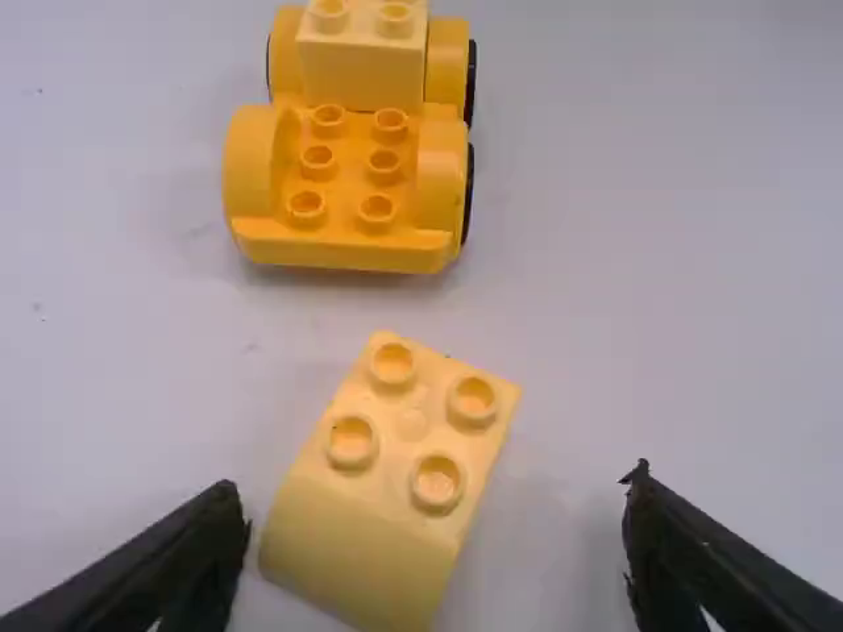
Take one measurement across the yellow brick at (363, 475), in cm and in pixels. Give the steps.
Physical size ≈ 3.1 cm
Edge pixels: (302, 450), (470, 519)
Size in pixels = √((470 - 302)² + (519 - 450)²) = 182 px
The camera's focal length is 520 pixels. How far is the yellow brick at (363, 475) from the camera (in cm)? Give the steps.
Depth = focal length · physical size / size in pixels = 520 · 3.1 / 182 = 8.9 cm
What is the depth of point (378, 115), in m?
0.134
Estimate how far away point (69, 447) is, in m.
0.106
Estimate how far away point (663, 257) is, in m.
0.144
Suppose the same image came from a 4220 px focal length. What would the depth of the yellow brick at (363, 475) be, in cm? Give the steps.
Depth = focal length · physical size / size in pixels = 4220 · 3.1 / 182 = 71.9 cm
